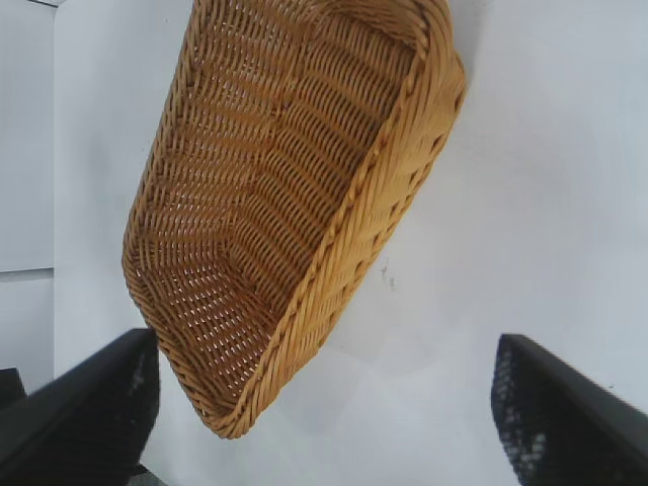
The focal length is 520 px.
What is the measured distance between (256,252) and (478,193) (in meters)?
0.185

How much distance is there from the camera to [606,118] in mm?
250

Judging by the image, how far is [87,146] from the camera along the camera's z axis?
605mm

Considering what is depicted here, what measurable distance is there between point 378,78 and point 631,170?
15.7cm

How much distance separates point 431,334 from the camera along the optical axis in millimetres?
309

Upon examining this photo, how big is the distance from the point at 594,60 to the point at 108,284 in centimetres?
51.0

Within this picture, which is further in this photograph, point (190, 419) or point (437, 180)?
point (190, 419)

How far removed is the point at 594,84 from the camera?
25.4 centimetres

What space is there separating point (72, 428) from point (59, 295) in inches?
25.68

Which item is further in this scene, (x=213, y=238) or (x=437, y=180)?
(x=213, y=238)

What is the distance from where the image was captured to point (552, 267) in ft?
0.869

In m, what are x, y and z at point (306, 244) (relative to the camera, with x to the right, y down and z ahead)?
(-0.015, 0.009, 0.371)

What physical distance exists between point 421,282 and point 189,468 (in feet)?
1.022

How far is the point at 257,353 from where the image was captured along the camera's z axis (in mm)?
365

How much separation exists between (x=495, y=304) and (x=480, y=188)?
2.52 inches

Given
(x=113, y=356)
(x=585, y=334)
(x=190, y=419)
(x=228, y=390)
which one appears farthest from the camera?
(x=190, y=419)

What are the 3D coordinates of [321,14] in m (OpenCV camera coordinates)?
(-0.004, -0.148, 0.357)

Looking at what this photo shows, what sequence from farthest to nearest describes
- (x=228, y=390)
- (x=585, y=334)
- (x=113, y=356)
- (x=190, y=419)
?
1. (x=190, y=419)
2. (x=228, y=390)
3. (x=585, y=334)
4. (x=113, y=356)

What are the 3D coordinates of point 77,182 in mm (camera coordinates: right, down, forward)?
(-297, -58, 623)

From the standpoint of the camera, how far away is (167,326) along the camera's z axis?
362mm

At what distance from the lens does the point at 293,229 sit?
1.245 feet

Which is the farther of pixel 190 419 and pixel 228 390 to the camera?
pixel 190 419

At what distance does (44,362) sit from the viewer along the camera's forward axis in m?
0.719
